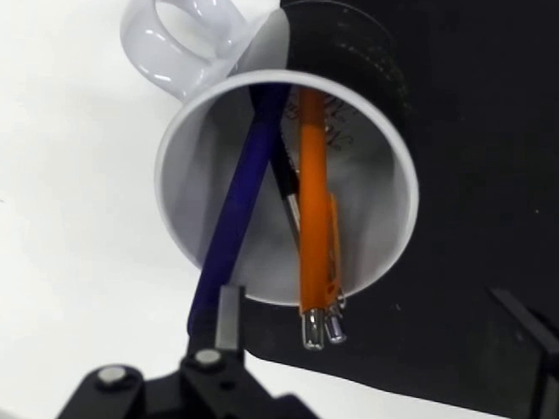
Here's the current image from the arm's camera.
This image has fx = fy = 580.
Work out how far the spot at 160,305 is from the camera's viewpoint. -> 36.6 cm.
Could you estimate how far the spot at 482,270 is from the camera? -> 31.1 cm.
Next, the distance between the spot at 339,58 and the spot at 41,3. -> 16.5 cm.
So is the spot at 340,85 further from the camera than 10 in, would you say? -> No.
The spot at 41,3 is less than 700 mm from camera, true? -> Yes.
